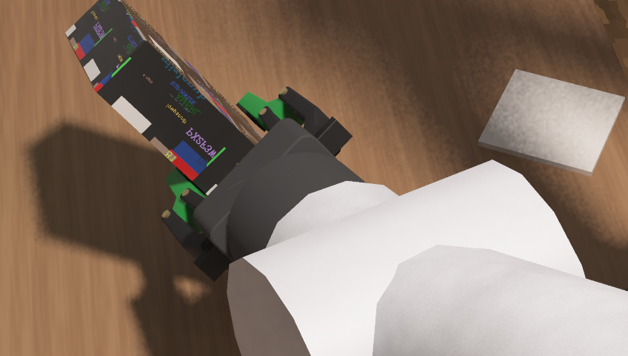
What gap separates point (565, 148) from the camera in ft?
3.453

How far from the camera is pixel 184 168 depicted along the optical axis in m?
0.889

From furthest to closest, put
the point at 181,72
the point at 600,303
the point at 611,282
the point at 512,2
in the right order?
the point at 512,2, the point at 611,282, the point at 181,72, the point at 600,303

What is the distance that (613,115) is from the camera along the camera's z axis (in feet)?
3.519

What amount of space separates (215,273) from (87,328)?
0.151m

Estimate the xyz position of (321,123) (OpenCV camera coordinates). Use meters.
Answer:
(0.004, -0.027, 0.846)

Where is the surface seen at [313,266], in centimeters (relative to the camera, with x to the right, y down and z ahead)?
(0.0, 3.4, 65.5)

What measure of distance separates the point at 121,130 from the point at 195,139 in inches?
8.03

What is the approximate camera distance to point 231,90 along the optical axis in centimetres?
110.4

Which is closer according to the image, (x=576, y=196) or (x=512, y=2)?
(x=576, y=196)

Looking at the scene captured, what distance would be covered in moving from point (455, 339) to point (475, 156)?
0.475 meters

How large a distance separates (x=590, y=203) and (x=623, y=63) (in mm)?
1289

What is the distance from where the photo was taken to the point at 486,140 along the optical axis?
1.059m

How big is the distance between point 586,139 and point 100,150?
303 millimetres

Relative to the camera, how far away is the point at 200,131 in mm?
884

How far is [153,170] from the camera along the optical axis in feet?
3.454

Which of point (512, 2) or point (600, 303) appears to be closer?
point (600, 303)

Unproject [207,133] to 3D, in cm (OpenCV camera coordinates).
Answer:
(-5.5, -2.3, 88.5)

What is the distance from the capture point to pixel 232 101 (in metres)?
1.096

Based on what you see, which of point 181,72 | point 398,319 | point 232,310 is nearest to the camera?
point 398,319

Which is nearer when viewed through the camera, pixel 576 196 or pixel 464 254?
pixel 464 254

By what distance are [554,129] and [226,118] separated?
26.6 centimetres

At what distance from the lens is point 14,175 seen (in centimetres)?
105.3
